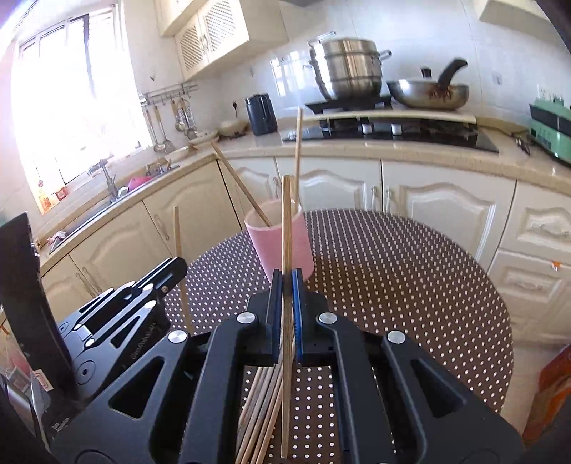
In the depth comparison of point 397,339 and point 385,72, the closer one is point 397,339.
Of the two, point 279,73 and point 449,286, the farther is point 279,73.
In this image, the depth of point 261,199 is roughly 1.024 meters.
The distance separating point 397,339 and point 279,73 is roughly 1.503 meters.
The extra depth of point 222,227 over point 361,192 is 0.511 meters.
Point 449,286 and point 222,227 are 1.105 meters apart.
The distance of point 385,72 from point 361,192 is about 0.702 meters.
